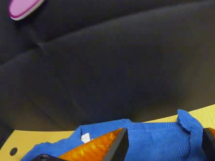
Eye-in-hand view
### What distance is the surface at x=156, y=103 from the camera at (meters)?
0.292 m

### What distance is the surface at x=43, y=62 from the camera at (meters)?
0.303 m

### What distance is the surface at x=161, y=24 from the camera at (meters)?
0.196 m

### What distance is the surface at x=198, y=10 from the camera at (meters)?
0.166 m

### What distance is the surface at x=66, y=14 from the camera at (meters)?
0.226 m

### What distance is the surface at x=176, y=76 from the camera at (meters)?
0.241 m

